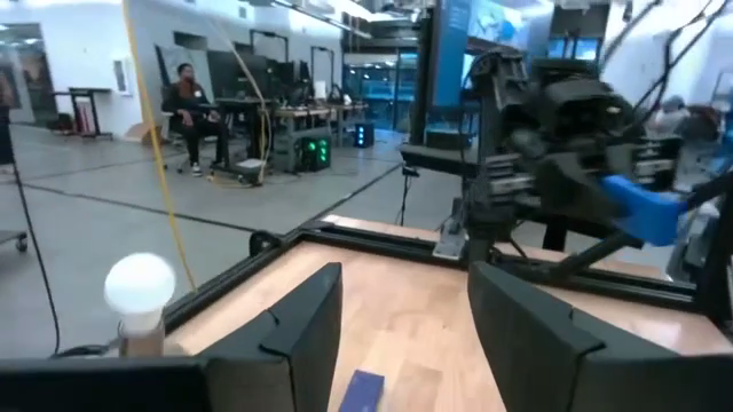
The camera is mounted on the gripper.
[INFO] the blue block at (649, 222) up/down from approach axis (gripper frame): 4.5 centimetres down
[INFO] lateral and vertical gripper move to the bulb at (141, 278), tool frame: 22.1 centimetres left, 12.0 centimetres down
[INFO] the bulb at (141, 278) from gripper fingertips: 32.2 centimetres
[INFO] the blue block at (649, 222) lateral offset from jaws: 19.4 centimetres right
